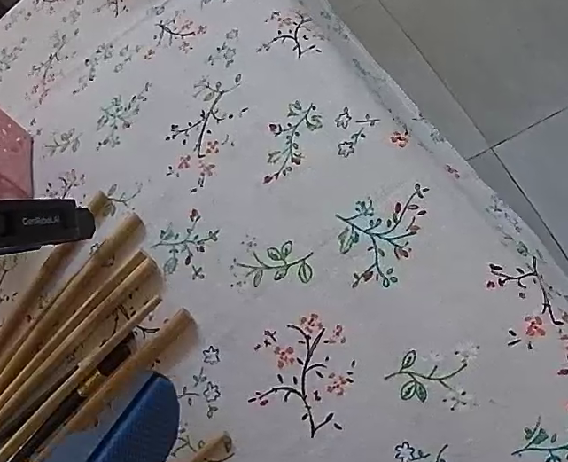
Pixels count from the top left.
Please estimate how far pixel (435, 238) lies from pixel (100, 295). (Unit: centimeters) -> 19.3 cm
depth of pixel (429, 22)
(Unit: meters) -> 0.650 m
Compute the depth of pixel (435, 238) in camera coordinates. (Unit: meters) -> 0.246 m
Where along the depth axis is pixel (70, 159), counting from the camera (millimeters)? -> 380 mm
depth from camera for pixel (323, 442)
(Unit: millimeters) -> 230 mm
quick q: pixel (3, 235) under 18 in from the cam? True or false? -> true
